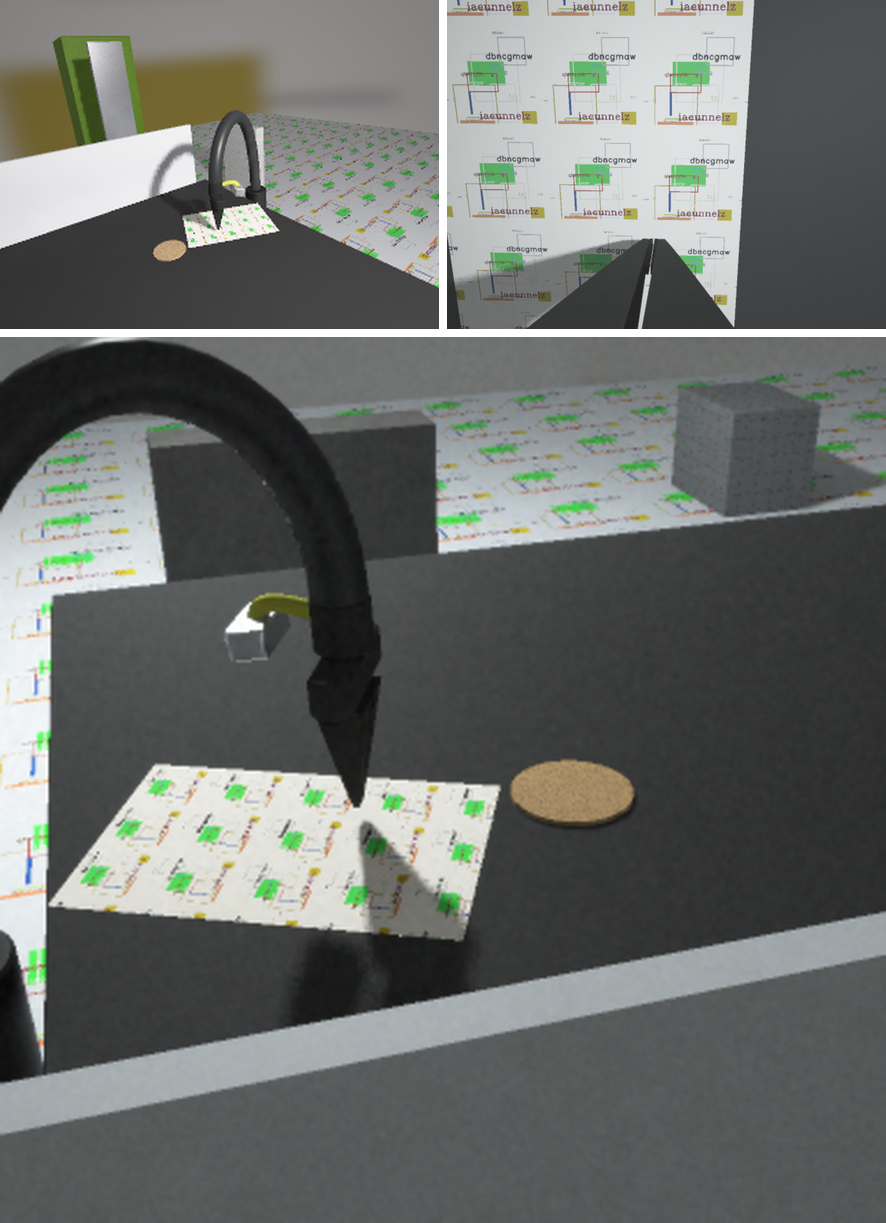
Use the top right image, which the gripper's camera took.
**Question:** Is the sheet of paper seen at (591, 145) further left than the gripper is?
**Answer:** yes

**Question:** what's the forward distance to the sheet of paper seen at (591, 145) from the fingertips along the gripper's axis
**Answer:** Around 0.009 metres to go.

